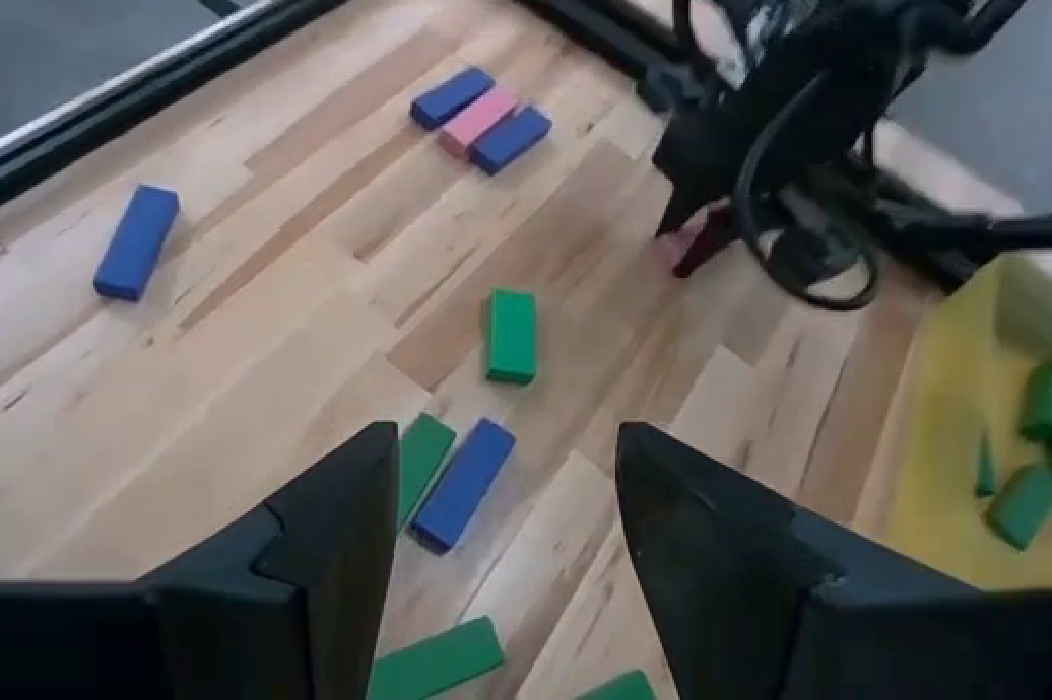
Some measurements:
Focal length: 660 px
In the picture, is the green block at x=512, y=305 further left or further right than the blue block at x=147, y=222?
right

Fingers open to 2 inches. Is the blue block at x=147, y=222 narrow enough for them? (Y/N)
Y

